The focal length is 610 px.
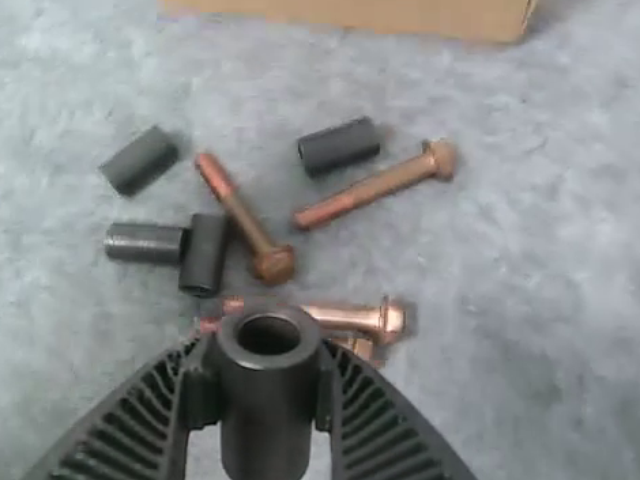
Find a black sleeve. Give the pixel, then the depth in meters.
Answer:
[264, 435], 0.123 meters

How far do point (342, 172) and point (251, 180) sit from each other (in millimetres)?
42

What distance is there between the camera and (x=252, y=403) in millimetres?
117

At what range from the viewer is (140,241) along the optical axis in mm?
259

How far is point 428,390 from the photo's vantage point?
0.242m

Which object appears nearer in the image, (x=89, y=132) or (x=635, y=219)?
(x=635, y=219)

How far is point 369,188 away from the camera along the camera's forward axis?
26.7 cm

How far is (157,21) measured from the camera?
327 millimetres

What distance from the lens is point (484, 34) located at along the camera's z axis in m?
0.296

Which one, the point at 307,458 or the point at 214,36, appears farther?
the point at 214,36

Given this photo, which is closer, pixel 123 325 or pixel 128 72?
pixel 123 325

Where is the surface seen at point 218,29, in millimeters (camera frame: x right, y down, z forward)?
(-53, -110, 321)

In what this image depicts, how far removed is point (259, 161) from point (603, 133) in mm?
155

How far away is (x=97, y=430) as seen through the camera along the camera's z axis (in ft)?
0.314

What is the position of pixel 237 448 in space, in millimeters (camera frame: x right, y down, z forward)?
(-17, 44, 128)

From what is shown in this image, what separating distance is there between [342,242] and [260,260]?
0.038 m

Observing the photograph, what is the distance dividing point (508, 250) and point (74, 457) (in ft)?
0.684

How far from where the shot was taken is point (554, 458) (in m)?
0.229
